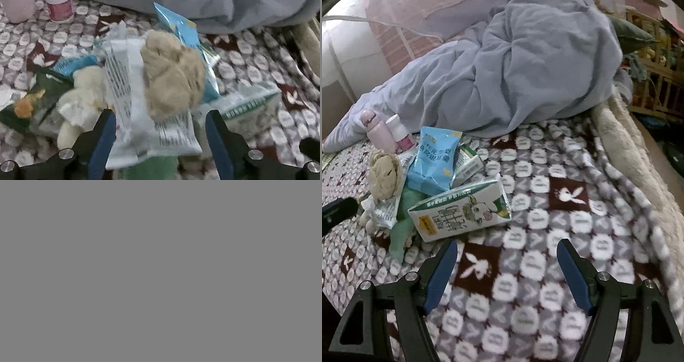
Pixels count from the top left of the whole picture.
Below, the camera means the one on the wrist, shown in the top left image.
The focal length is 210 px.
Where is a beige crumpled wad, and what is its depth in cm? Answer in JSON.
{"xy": [173, 74], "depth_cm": 14.7}
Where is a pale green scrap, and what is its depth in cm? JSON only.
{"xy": [153, 172], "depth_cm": 18.1}
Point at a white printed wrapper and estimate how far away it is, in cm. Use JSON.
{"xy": [136, 101], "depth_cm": 16.4}
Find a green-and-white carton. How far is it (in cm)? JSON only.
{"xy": [247, 105], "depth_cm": 20.5}
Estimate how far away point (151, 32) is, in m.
0.156
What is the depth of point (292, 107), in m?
0.265
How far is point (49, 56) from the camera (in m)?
0.288
